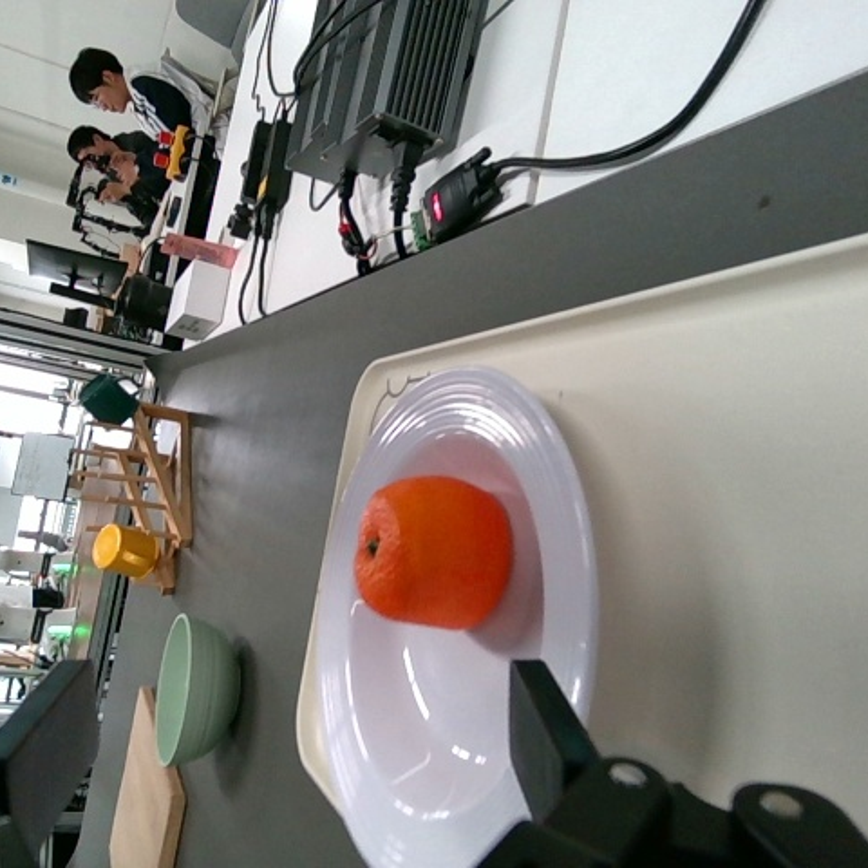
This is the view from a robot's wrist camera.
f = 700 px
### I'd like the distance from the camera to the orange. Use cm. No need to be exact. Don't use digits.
twenty-nine centimetres

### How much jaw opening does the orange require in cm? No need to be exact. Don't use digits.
seven centimetres

